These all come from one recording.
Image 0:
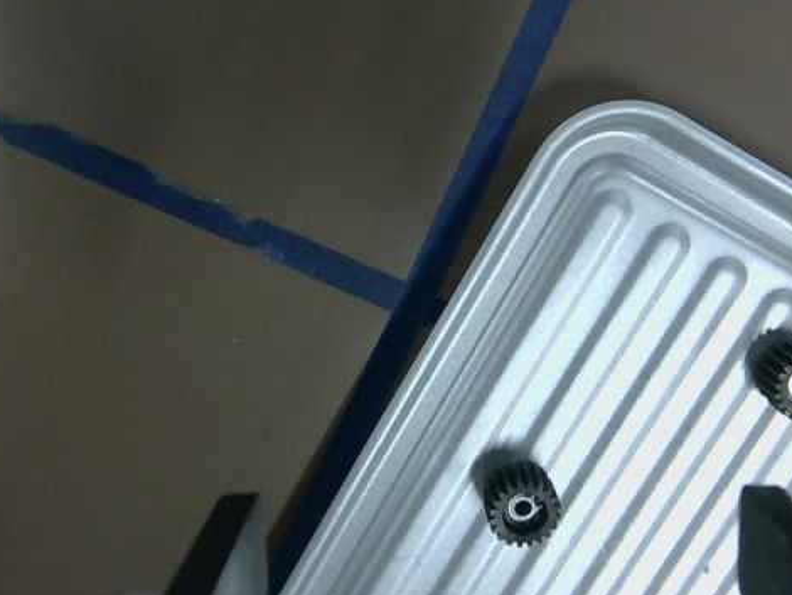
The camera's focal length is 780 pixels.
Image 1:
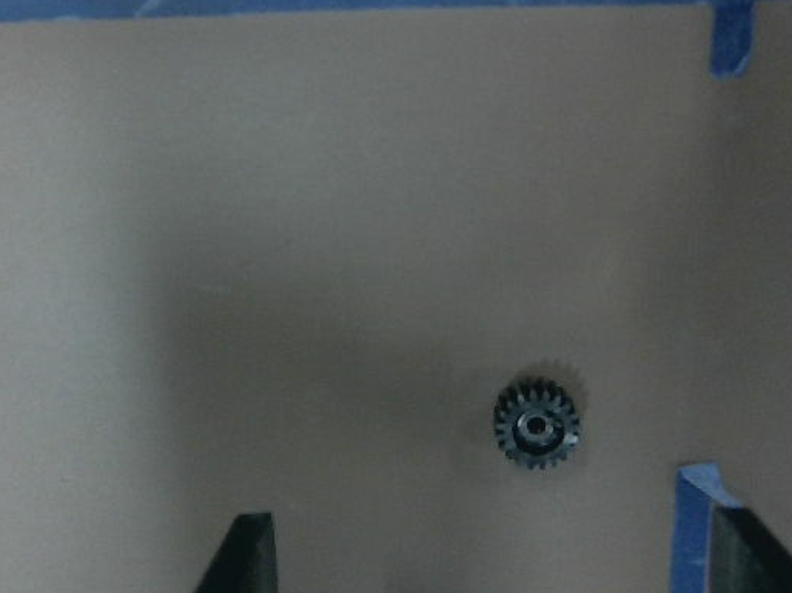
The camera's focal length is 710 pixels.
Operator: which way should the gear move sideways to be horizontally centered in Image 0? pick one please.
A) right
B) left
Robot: B)
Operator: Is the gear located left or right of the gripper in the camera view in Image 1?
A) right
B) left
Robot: A)
